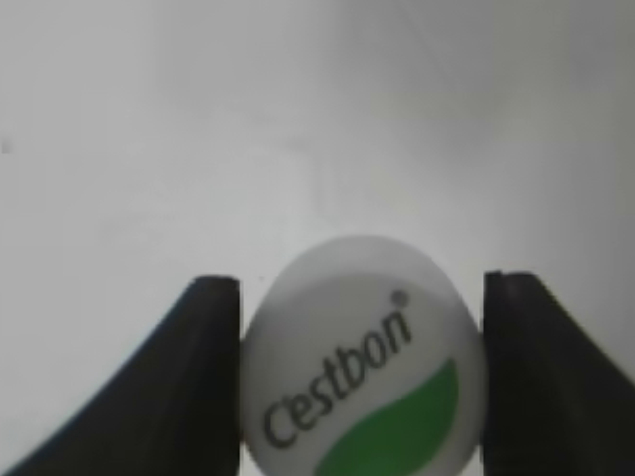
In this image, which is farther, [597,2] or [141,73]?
[141,73]

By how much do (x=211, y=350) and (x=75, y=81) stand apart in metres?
0.10

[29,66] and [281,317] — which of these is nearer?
[281,317]

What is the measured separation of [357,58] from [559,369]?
3.75 inches

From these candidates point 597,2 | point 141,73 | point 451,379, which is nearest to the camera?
point 451,379

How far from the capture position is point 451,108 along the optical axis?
0.569ft

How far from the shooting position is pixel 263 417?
112 millimetres

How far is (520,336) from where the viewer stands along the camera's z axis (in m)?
0.10

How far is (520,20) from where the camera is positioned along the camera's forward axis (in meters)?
0.17

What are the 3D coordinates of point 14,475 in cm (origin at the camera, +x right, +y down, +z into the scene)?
(-2.5, 1.9, 8.1)

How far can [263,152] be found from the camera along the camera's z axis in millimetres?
184

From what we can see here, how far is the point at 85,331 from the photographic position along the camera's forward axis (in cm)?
20.4

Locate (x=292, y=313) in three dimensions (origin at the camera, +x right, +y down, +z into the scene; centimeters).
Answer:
(-0.3, 0.9, 11.1)

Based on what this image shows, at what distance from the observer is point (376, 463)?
11.1cm

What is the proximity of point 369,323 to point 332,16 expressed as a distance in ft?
0.27

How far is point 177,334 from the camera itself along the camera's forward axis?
0.10 meters

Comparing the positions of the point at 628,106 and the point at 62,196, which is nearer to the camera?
the point at 628,106

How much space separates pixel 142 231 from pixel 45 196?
2.1 cm

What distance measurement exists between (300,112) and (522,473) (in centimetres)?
9.8

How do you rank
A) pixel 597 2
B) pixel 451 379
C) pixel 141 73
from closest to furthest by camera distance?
pixel 451 379, pixel 597 2, pixel 141 73

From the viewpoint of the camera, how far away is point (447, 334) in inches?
4.34

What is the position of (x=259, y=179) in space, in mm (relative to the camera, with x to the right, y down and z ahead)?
(-11, -12, 186)
